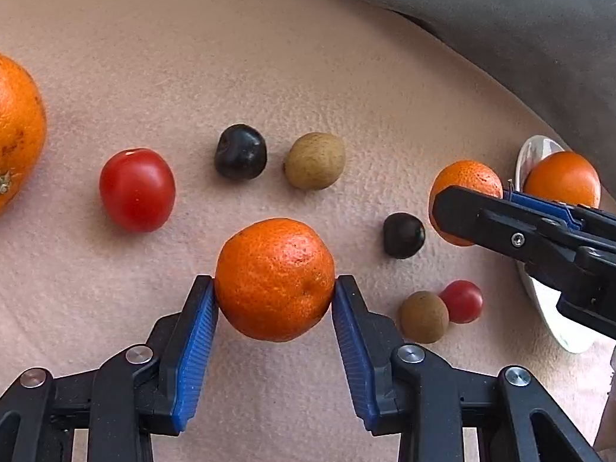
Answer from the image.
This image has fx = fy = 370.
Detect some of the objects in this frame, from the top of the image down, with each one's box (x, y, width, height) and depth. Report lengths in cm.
black round fruit: [214, 124, 53, 56]; 15.6 cm
brown longan fruit: [283, 132, 63, 58]; 16.4 cm
white plate: [514, 135, 90, 219]; 20.4 cm
red cherry tomato: [99, 148, 76, 84]; 12.7 cm
black round fruit: [382, 212, 43, 47]; 17.3 cm
red cherry tomato: [439, 280, 45, 44]; 17.3 cm
brown longan fruit: [398, 291, 51, 53]; 16.1 cm

